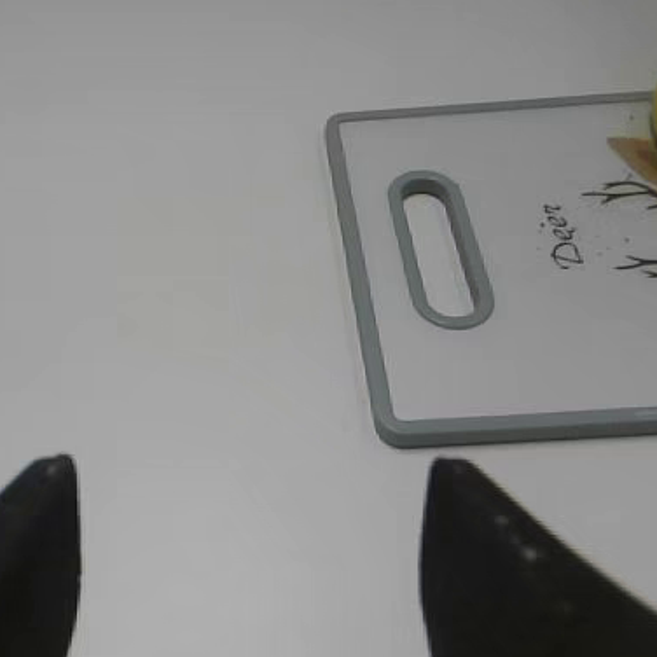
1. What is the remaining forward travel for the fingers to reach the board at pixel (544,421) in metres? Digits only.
0.234
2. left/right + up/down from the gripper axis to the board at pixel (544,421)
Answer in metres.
right 0.133 and down 0.112
